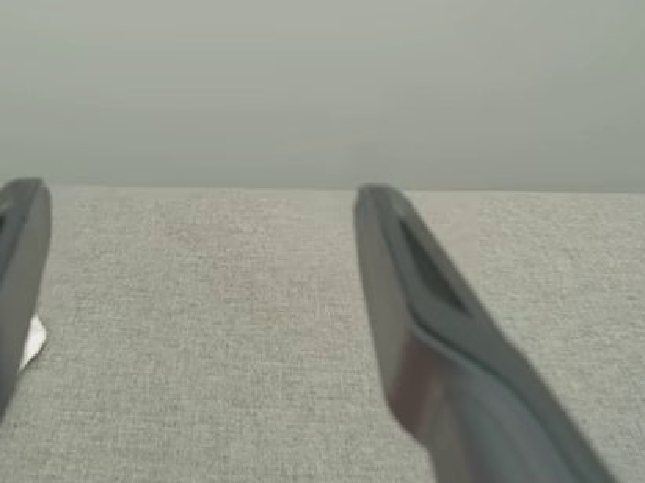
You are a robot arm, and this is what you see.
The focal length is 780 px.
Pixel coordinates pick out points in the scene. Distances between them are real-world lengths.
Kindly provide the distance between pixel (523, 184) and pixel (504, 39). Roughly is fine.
Around 0.12 m.

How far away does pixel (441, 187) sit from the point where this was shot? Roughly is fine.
Its depth is about 0.62 m.

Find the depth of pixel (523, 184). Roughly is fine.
Close to 0.62 m.

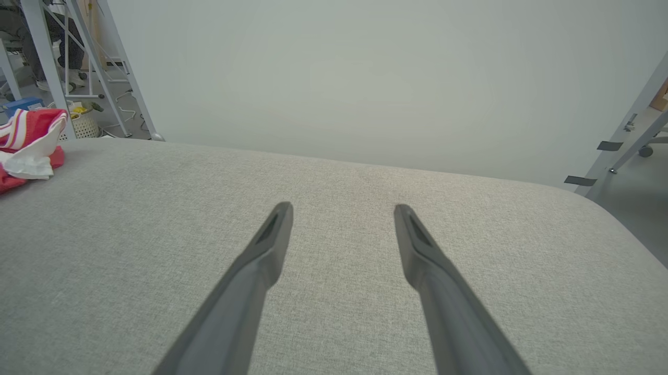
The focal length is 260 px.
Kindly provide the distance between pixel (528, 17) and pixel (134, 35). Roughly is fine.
Around 0.82 m.

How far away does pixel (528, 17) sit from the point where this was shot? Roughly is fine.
Its depth is about 0.41 m.

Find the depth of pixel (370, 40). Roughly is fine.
Close to 0.48 m.

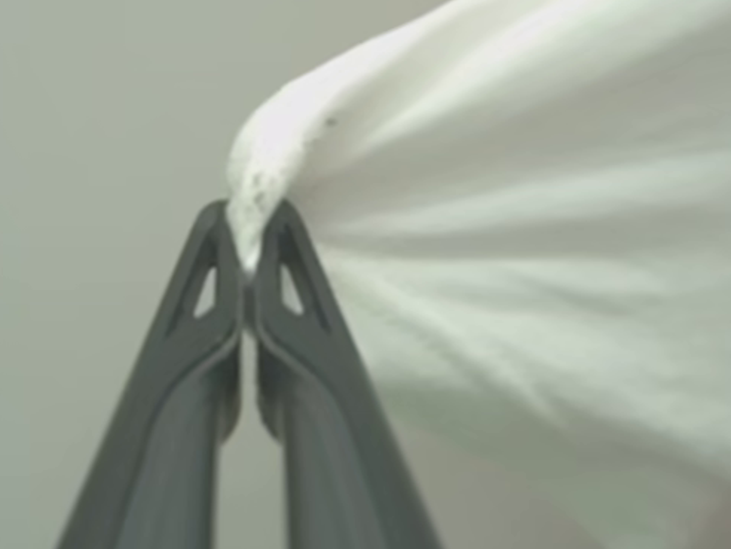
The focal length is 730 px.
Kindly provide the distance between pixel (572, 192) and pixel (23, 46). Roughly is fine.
Around 0.21 m.

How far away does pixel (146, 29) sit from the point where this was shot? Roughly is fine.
Its depth is about 0.25 m.

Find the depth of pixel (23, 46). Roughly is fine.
Close to 0.25 m.

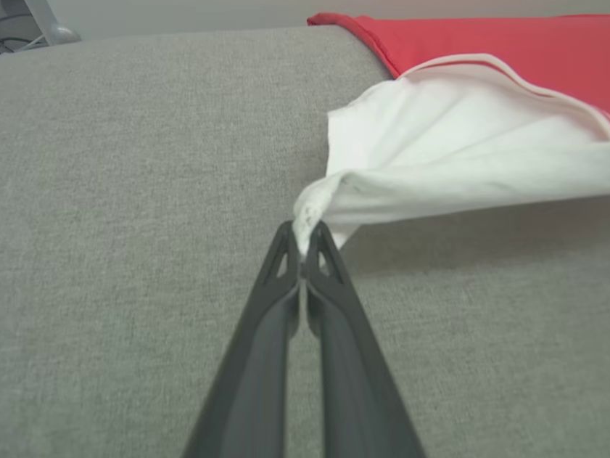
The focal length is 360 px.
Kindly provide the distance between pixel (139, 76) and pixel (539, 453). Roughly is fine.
Around 0.27 m.

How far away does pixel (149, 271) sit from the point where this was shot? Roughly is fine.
Its depth is about 0.14 m.

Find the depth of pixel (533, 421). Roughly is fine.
Close to 0.13 m.

